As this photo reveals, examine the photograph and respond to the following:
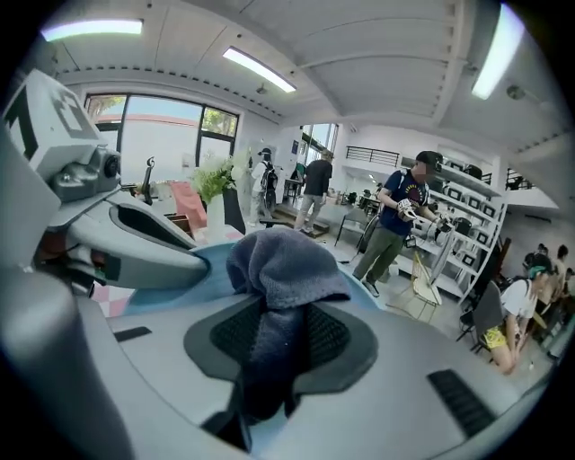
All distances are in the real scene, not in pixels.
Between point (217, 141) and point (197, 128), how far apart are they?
598mm

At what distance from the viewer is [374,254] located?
1290 mm

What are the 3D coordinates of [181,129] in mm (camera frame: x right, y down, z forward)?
(-2271, -2120, 2130)

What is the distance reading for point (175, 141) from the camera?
85.08 inches

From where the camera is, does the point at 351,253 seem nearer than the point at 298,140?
Yes

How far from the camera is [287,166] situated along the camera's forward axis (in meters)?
4.428

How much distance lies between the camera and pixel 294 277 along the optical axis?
3.39 inches

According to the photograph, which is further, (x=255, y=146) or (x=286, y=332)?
(x=255, y=146)

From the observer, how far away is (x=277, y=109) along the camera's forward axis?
2935 millimetres

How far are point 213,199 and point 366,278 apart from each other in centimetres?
189.3

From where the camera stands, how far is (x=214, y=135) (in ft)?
8.826

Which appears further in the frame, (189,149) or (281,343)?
(189,149)

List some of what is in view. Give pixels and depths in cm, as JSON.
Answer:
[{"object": "bunched cloth", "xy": [282, 261], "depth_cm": 8.8}]

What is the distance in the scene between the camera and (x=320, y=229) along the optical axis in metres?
3.019

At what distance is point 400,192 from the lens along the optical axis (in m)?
1.029

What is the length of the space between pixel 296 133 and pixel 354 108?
2.388 meters

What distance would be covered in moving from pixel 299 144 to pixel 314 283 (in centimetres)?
528.5

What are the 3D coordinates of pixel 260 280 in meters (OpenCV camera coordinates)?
(-0.017, 0.037, 0.088)
